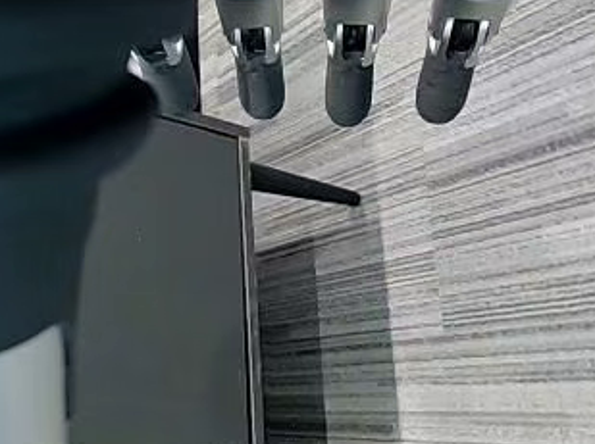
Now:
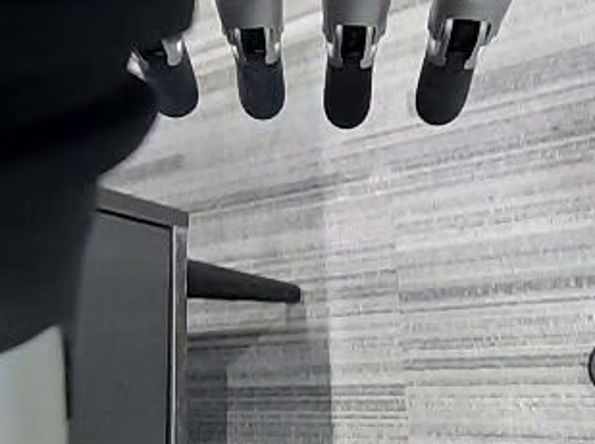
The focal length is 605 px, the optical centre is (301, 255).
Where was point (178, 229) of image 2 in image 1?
[242, 139]
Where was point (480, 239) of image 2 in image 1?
[481, 128]
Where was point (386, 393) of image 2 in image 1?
[421, 259]
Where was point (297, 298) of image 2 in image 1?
[357, 202]
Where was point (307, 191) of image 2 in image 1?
hidden
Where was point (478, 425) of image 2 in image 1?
[485, 269]
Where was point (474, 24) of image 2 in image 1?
on the gripper
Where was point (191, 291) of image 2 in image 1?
[262, 186]
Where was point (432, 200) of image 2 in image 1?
hidden
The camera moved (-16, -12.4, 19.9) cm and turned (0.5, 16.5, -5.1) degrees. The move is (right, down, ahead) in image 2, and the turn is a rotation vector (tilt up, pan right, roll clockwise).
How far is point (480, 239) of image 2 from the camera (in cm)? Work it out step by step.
Same point in image 1: (481, 128)
Lens distortion: small
Without the rotation = (481, 128) rotated by (-0.5, -16.5, 5.1) degrees = (312, 147)
Parallax in x = 312 - 480 = -168 px
Pixels from centre = 312 - 301 = 11 px
Depth = (focal length × move right - pixels from centre × move ahead) / parallax = (605 × (-16) - 11 × 19.9) / (-168) = (-9680 - 218.9) / (-168) = -9898.9 / (-168) = 58.9 cm
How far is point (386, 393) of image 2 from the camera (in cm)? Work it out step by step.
Same point in image 1: (421, 259)
Lens distortion: small
Without the rotation = (421, 259) rotated by (-0.5, -16.5, 5.1) degrees = (244, 267)
Parallax in x = 244 - 386 = -142 px
Pixels from centre = 244 - 301 = -57 px
Depth = (focal length × move right - pixels from centre × move ahead) / parallax = (605 × (-16) - (-57) × 19.9) / (-142) = (-9680 - (-1134.3)) / (-142) = -8545.7 / (-142) = 60.2 cm
